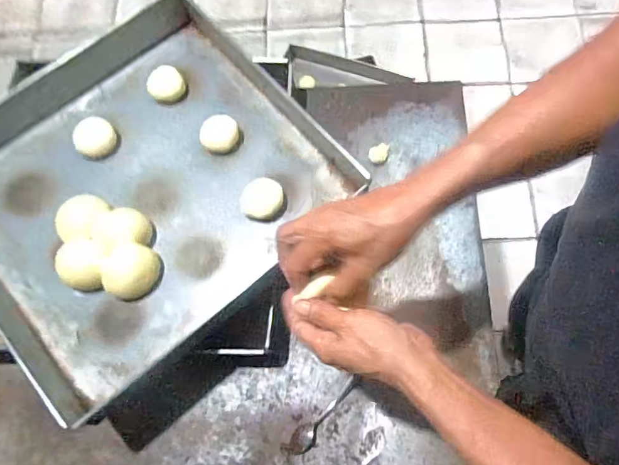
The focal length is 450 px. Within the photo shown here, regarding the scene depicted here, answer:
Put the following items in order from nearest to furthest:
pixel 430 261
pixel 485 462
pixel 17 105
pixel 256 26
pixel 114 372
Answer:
1. pixel 485 462
2. pixel 114 372
3. pixel 430 261
4. pixel 17 105
5. pixel 256 26

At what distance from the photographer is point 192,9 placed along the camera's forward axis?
0.740m

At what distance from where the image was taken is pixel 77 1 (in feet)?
6.523

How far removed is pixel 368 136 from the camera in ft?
2.416

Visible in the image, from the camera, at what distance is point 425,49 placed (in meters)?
1.694

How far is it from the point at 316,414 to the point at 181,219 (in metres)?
0.328

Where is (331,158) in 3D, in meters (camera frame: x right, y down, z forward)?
(0.036, -0.105, 0.659)

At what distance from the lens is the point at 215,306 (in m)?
0.606

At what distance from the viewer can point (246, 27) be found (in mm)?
1885

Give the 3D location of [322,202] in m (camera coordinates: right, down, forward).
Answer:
(0.022, -0.041, 0.645)

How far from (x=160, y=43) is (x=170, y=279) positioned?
0.371 meters

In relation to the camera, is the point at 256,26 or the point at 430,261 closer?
the point at 430,261

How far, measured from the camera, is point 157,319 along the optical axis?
0.614 meters

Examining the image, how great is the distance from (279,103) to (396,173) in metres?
0.207

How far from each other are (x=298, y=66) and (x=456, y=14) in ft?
2.206

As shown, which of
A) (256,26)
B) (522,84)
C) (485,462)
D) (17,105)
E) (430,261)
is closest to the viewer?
(485,462)

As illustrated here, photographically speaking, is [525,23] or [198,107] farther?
[525,23]

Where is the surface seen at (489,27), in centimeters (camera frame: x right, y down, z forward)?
(68.9, -77.2, 169.8)

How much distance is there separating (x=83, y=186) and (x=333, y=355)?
1.642ft

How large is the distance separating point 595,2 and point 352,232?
1.820 meters

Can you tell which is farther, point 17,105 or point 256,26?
point 256,26

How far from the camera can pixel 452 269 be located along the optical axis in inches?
25.32

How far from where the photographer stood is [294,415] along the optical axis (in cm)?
59.6
